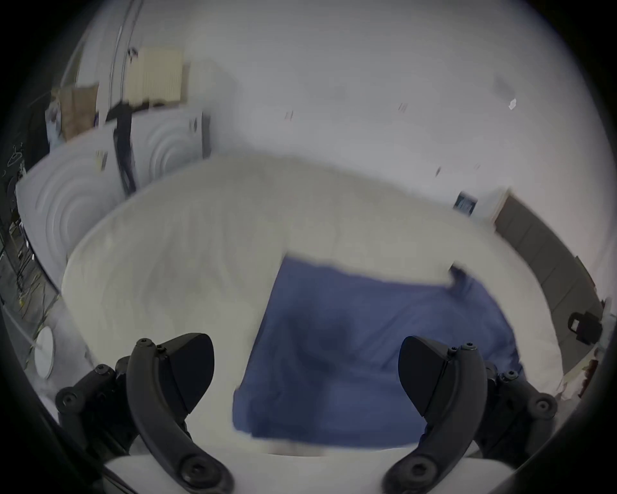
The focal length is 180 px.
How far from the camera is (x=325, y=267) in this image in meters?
0.392

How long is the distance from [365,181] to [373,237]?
559 millimetres

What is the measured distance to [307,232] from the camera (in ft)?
1.559

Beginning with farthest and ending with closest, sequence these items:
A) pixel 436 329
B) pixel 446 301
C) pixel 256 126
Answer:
pixel 256 126 > pixel 446 301 > pixel 436 329

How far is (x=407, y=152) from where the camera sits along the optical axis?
2.931ft

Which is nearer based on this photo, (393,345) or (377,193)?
(393,345)

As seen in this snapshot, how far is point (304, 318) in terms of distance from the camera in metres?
0.297

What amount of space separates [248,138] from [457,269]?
4.373ft

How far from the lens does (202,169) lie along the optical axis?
2.428ft

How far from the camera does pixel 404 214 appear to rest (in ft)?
2.261

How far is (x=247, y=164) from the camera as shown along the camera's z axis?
852 millimetres

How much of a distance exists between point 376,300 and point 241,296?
10.26 inches

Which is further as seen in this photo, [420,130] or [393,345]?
[420,130]

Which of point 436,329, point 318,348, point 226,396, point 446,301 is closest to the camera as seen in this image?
point 226,396

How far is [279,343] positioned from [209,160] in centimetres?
100.1

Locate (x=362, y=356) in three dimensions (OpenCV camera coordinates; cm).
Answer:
(8.7, 17.6, 25.6)

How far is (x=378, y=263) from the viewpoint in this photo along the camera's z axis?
0.428m

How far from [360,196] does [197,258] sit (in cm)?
65.4

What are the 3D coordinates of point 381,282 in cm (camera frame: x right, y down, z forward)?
(16.1, 7.6, 38.4)

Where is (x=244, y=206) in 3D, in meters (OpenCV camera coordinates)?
(-0.194, -0.124, 0.522)

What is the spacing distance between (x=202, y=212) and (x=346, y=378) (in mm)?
537

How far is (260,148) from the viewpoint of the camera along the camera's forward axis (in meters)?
1.094

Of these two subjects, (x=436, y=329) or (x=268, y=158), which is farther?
(x=268, y=158)
